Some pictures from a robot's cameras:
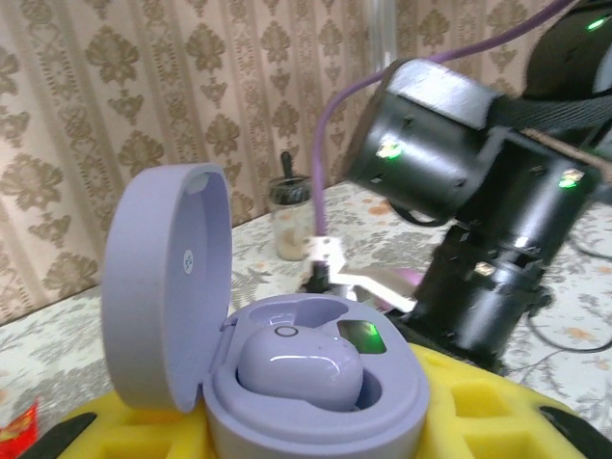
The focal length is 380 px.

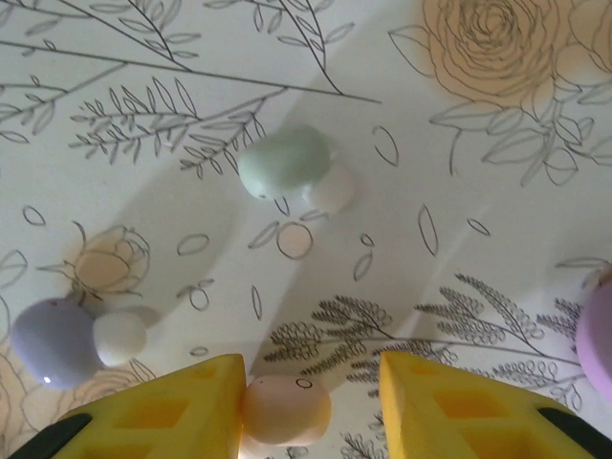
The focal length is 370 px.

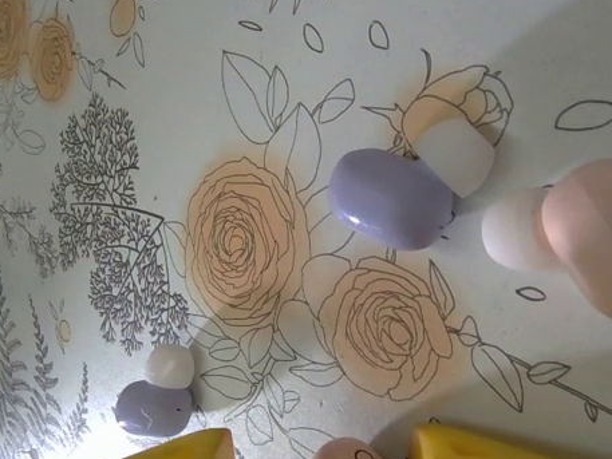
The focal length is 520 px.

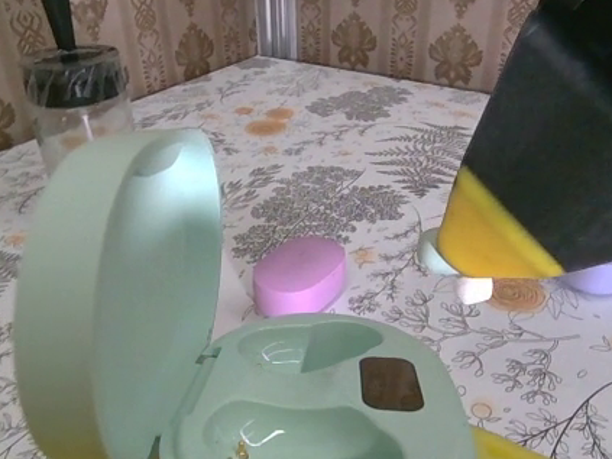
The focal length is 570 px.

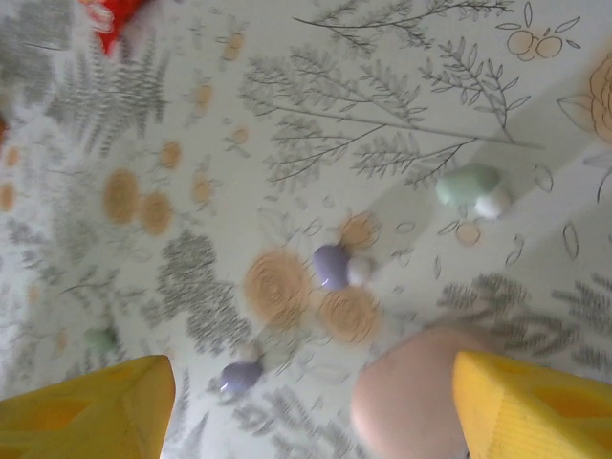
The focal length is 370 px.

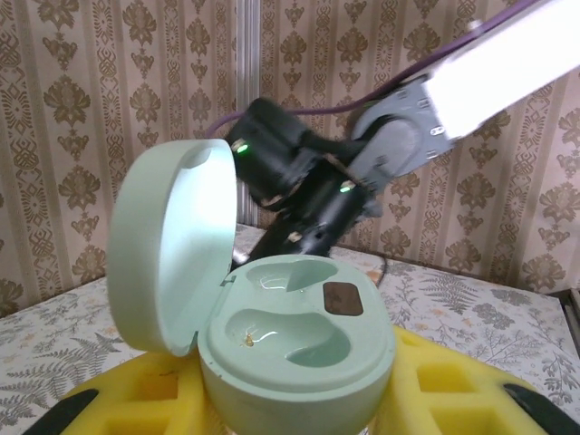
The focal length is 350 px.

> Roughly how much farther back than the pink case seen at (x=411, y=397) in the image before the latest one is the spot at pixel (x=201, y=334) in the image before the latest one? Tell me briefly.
Around 8.7 centimeters, I think.
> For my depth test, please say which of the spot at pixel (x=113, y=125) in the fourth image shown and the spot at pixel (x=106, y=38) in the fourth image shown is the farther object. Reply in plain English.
The spot at pixel (x=106, y=38) in the fourth image shown, I'd say.
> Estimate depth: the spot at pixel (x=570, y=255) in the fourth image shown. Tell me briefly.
Roughly 12.8 centimeters from the viewpoint.
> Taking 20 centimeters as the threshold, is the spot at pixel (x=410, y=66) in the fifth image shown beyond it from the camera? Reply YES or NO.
NO
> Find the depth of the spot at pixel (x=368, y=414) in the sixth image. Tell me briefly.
6.2 centimeters, roughly.
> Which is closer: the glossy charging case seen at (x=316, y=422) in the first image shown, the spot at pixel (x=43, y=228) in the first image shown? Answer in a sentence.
The closer one is the glossy charging case seen at (x=316, y=422) in the first image shown.
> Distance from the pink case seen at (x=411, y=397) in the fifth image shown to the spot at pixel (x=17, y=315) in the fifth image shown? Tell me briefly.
Straight line: 36.1 centimeters.
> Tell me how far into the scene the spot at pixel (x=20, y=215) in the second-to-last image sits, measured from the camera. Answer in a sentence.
I'd say 33.9 centimeters.
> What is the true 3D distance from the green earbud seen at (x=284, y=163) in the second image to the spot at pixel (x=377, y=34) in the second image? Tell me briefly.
roughly 4.2 centimeters
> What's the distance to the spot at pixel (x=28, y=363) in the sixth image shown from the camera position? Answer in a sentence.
I'd say 40.7 centimeters.
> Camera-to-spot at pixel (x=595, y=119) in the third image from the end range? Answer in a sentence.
I'd say 11.5 centimeters.
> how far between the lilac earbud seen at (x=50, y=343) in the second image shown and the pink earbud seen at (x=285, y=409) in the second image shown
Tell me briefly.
Approximately 5.4 centimeters.
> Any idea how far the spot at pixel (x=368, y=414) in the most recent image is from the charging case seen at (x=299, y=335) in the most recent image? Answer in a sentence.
I get 1.9 centimeters.
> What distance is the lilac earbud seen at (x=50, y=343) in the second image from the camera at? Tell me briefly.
Depth: 8.0 centimeters.
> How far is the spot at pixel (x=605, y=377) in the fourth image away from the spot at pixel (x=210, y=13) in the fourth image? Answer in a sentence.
My estimate is 61.9 centimeters.
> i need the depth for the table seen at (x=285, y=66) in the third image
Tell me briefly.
Approximately 11.2 centimeters.
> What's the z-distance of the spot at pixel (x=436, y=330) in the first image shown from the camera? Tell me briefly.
Roughly 20.0 centimeters from the viewpoint.
